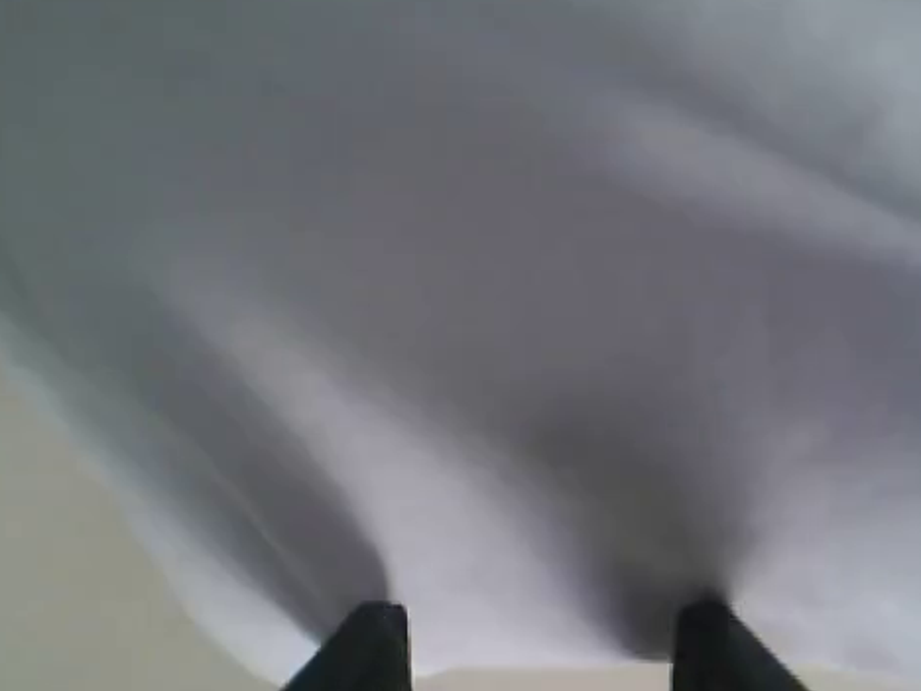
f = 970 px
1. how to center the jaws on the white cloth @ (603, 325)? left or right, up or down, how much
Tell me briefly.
Approximately 1.0 centimetres right and 3.3 centimetres up.
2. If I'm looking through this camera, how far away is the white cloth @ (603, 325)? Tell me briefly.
Somewhere near 14.3 centimetres.
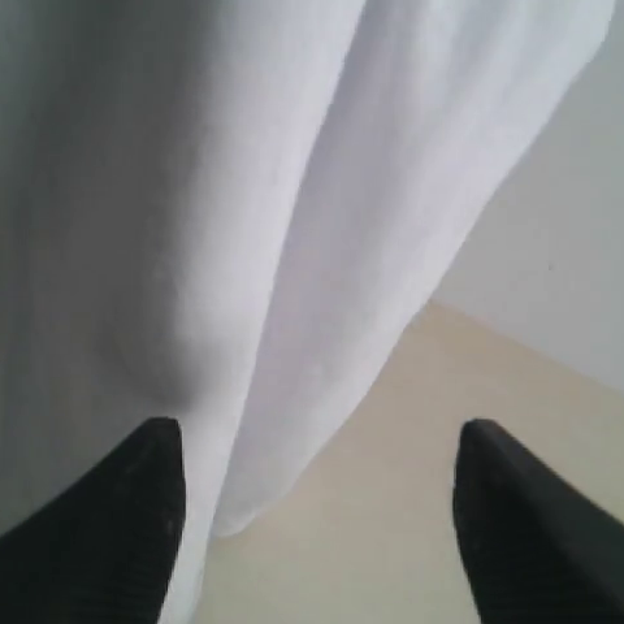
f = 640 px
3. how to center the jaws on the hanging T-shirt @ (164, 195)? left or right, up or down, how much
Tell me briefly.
Approximately 2.8 centimetres left and 4.6 centimetres up.
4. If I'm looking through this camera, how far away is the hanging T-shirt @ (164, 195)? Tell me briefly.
Somewhere near 12.0 centimetres.
